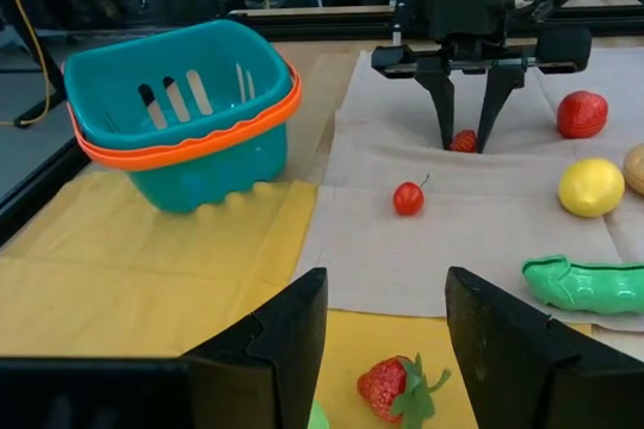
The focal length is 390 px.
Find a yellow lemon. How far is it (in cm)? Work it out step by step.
Pixel: (590, 190)
Endpoints: (591, 159), (591, 216)
Size in the image = 216 - 159 = 57 px
Real size: about 4.3 cm
Depth = focal length * real size / size in the image = 390 * 4.3 / 57 = 29.4 cm
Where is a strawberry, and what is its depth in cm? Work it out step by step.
Pixel: (391, 386)
Endpoints: (369, 370), (433, 403)
Size in the image = sqrt((433 - 369)^2 + (403 - 370)^2) = 72 px
Real size: about 3.7 cm
Depth = focal length * real size / size in the image = 390 * 3.7 / 72 = 20.0 cm
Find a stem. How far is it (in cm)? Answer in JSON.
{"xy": [447, 373], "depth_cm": 21.5}
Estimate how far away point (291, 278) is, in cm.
27.1
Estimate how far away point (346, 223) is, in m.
0.31
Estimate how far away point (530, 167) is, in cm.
34.4
